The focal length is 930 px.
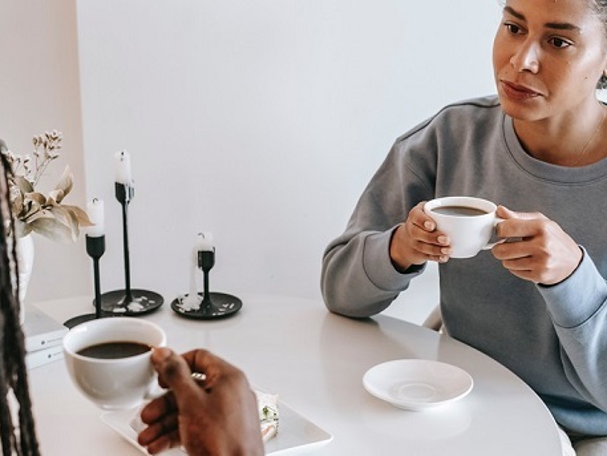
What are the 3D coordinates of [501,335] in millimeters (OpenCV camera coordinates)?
(329, 179, 1540)

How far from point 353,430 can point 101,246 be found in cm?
57

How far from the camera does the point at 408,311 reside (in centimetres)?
218

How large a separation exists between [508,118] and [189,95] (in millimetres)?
671

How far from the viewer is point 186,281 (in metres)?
2.05

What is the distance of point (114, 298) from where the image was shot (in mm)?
1627

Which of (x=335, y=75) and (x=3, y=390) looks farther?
(x=335, y=75)

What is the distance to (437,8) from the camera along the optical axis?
6.49ft

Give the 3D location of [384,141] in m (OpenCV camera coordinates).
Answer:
(0.18, -0.19, 2.04)

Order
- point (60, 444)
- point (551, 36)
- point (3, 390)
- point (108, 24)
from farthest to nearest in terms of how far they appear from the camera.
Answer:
point (108, 24) > point (551, 36) > point (60, 444) > point (3, 390)

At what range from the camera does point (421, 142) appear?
1.64 metres

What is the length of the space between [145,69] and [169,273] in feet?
1.47

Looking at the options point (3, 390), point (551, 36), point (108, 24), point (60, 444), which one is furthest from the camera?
point (108, 24)

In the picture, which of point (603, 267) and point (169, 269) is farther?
point (169, 269)

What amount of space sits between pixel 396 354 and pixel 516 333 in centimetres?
23

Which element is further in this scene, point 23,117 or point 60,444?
point 23,117

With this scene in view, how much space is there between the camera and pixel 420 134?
166 centimetres

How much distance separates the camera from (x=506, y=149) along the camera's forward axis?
156 centimetres

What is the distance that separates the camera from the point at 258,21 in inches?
74.4

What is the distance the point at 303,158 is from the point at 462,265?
55cm

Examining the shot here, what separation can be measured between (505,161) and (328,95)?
0.53m

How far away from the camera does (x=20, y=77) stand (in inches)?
75.3

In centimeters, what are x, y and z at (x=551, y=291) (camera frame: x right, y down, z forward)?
(35, 9, 131)
